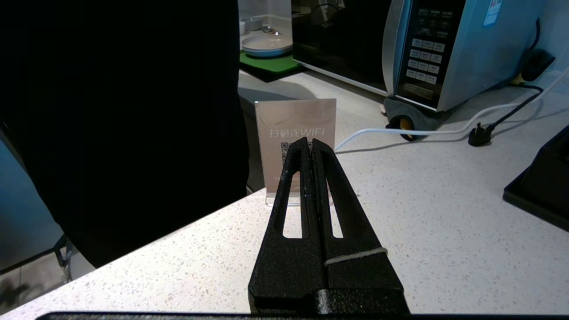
- Which of pixel <536, 37> and pixel <46, 235> is the camera farther from?
- Pixel <46, 235>.
- Which is closer: pixel <38, 273>, pixel <438, 112>?
- Pixel <438, 112>.
- Range to pixel <389, 156> in millimeters? Roughly is fine.
- 506 millimeters.
- Compute the norm of the vector from pixel <438, 112> to pixel <430, 48>. Use millimeters. Roughly is fine.
- 137 millimeters.
- Straight-line distance, pixel <406, 88> to pixel <536, 37> in millimeters? Roughly is fine.
- 352 millimeters.
